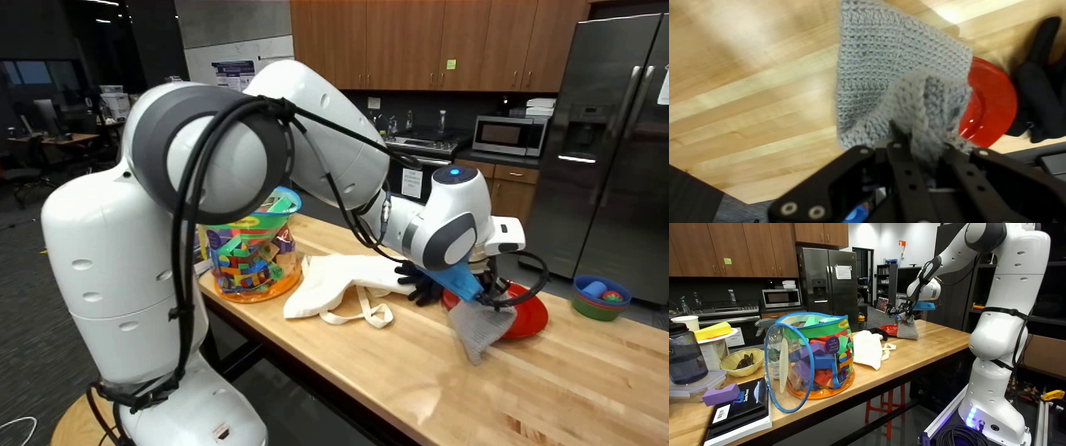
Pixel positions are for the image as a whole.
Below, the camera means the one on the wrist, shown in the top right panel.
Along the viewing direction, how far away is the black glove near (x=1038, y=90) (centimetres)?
around 25.8 cm
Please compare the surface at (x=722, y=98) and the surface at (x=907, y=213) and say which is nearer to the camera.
the surface at (x=907, y=213)
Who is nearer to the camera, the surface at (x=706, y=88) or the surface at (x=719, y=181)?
the surface at (x=706, y=88)
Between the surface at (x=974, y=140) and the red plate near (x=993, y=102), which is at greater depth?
the surface at (x=974, y=140)
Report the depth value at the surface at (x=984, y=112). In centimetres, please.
around 32.4 cm
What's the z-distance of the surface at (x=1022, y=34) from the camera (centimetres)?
around 26.6 cm
